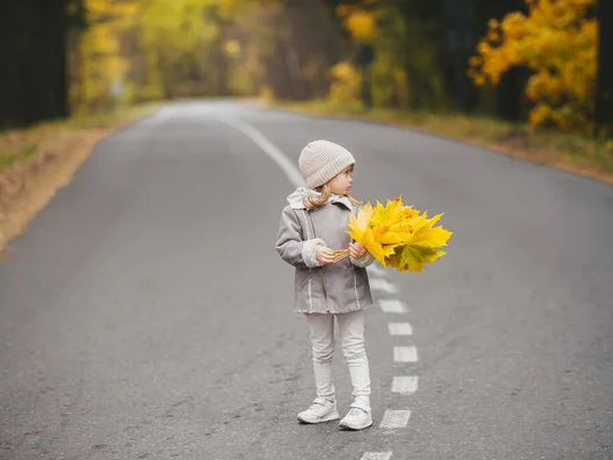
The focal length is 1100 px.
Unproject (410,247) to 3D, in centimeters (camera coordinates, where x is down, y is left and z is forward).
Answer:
(9, -53, 556)

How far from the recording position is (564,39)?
2622 cm

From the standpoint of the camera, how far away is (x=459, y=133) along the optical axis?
30.1 meters

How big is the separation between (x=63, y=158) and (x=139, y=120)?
73.9 feet

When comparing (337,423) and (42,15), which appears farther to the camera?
(42,15)

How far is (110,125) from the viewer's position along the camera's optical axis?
131ft

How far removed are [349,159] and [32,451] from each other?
219 cm

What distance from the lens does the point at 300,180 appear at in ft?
58.7

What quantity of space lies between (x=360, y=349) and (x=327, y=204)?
2.58 feet

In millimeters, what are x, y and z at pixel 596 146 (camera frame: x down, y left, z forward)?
(-1720, -6008, 22678)

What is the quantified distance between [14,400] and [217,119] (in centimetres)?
4011

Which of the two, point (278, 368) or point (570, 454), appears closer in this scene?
point (570, 454)

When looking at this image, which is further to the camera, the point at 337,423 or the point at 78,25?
the point at 78,25

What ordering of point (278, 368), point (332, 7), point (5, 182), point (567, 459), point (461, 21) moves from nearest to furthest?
1. point (567, 459)
2. point (278, 368)
3. point (5, 182)
4. point (461, 21)
5. point (332, 7)

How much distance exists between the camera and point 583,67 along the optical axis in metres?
26.9

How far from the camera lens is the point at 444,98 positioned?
44633 millimetres

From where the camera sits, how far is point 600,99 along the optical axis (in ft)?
83.3

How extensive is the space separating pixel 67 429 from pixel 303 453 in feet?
4.44

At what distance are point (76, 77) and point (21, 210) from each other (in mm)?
39806

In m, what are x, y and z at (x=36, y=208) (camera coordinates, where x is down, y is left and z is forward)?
(-0.32, 3.91, 15.88)

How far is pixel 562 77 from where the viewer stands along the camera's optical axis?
90.4ft

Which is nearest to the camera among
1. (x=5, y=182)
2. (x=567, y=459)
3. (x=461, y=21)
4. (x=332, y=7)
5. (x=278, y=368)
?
(x=567, y=459)

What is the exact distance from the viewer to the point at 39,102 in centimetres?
3945
